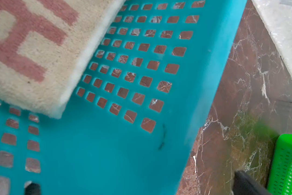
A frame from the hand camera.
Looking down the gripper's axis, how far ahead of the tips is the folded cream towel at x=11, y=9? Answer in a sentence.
Measured along the approach axis, the fingertips are short of the folded cream towel at x=11, y=9 by 0.042 metres.

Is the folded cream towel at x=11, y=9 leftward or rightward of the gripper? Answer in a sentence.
For alignment with the folded cream towel at x=11, y=9, the direction of travel is left.

